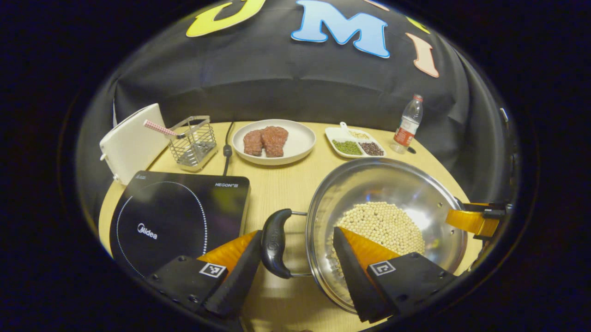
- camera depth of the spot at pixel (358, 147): 373 mm
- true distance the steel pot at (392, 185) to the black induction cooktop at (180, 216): 342 mm
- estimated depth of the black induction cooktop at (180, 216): 141 mm
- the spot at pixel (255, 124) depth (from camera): 422 mm
